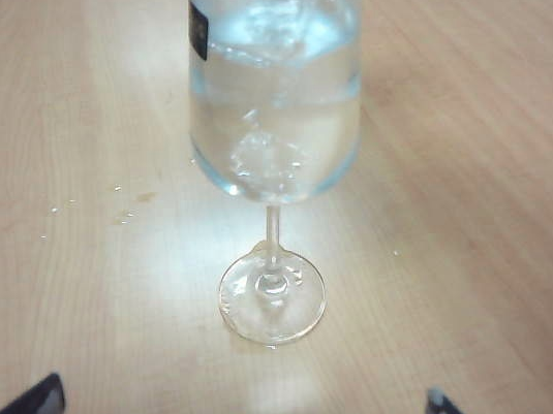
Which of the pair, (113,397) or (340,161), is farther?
(113,397)

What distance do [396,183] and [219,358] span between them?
8.09 inches

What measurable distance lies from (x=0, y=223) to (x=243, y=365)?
0.217 metres

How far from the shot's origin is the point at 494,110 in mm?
461

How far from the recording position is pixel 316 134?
175 mm

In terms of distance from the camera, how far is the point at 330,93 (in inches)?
6.71

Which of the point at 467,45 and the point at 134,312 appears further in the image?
the point at 467,45

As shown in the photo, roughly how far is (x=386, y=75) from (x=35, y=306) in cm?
38.9

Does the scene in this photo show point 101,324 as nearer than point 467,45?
Yes

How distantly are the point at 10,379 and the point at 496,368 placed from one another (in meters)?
0.294

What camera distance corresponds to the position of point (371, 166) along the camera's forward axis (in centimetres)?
40.6

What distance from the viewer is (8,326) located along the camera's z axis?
305 millimetres

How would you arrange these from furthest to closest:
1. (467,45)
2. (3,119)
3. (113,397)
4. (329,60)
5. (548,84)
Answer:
(467,45)
(548,84)
(3,119)
(113,397)
(329,60)

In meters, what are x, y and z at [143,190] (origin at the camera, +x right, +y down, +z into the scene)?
(-0.108, -0.013, 0.385)

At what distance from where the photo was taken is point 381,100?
18.48 inches

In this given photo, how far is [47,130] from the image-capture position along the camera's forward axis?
1.412 feet

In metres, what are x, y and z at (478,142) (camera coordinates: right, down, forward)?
(0.186, -0.059, 0.430)

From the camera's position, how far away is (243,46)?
6.19 inches

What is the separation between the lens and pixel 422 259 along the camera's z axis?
1.125 ft

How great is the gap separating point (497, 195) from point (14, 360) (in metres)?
0.370

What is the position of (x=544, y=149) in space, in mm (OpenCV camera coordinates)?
(244, -53, 425)

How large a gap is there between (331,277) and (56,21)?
17.96 inches

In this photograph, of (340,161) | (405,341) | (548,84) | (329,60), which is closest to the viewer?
(329,60)
